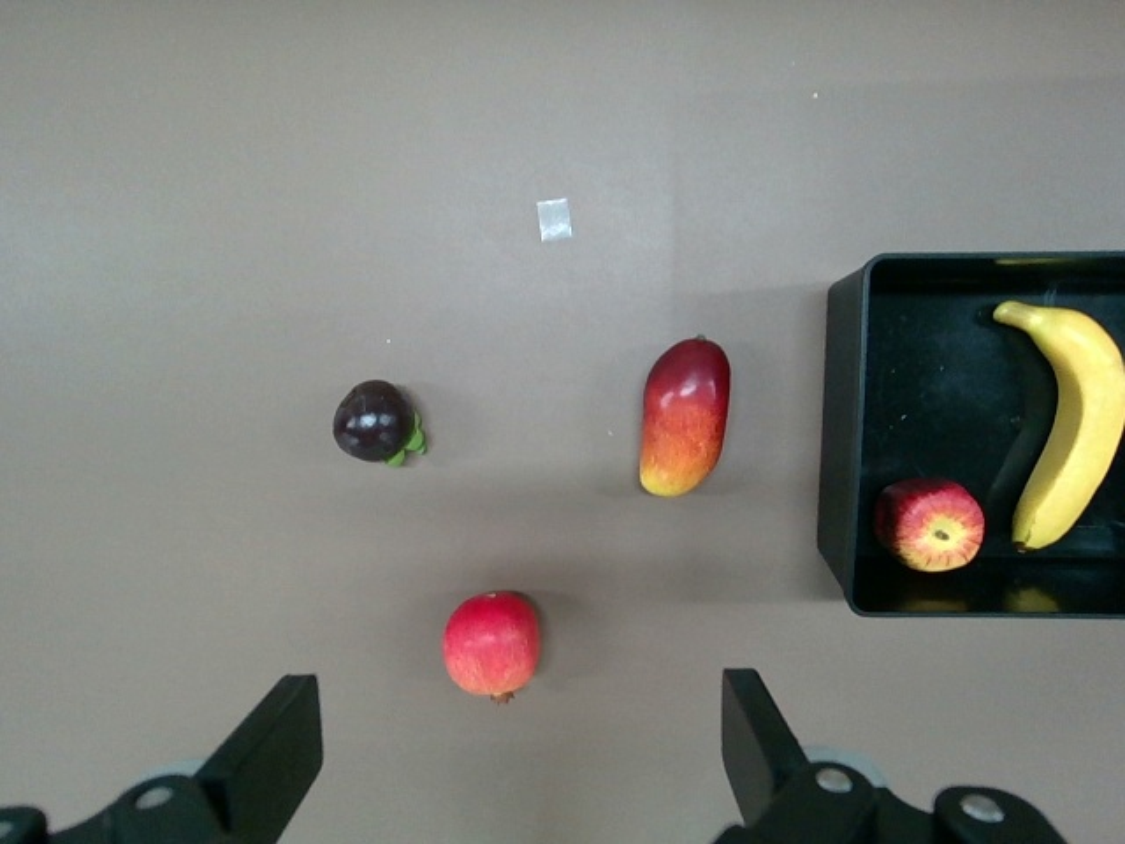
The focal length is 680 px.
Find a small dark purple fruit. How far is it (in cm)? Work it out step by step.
Pixel: (377, 426)
Edges: (334, 422), (419, 422)
Apparent size = 419 − 334 = 85 px
True size ≈ 6.2 cm
Depth = focal length × true size ÷ apparent size = 680 × 6.2 ÷ 85 = 49.6 cm
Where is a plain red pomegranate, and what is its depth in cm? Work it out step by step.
Pixel: (489, 642)
Edges: (491, 593), (491, 697)
Apparent size = 697 − 593 = 104 px
True size ≈ 7.8 cm
Depth = focal length × true size ÷ apparent size = 680 × 7.8 ÷ 104 = 51.0 cm
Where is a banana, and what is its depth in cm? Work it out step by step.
Pixel: (1083, 356)
Edges: (1056, 307), (1074, 521)
Apparent size = √((1074 − 1056)² + (521 − 307)²) = 215 px
True size ≈ 16.2 cm
Depth = focal length × true size ÷ apparent size = 680 × 16.2 ÷ 215 = 51.2 cm
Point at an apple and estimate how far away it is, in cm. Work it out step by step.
Pixel: (927, 517)
Edges: (929, 477), (929, 570)
Apparent size = 570 − 477 = 93 px
True size ≈ 6.8 cm
Depth = focal length × true size ÷ apparent size = 680 × 6.8 ÷ 93 = 49.7 cm
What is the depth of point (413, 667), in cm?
58.6
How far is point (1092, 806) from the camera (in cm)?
57.4
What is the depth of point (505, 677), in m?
0.519
